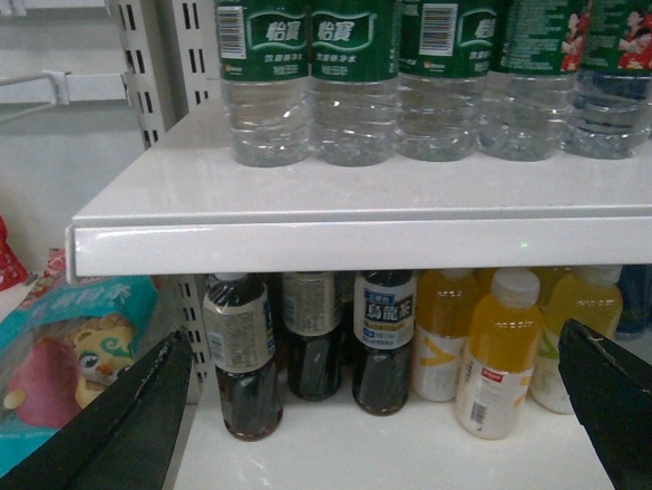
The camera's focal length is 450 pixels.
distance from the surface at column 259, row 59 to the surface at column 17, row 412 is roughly 363mm
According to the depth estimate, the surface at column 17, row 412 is 390mm from the camera.
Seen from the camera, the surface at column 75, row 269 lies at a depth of 263mm.
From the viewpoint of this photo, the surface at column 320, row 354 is 478mm away.
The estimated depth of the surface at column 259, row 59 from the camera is 295mm.
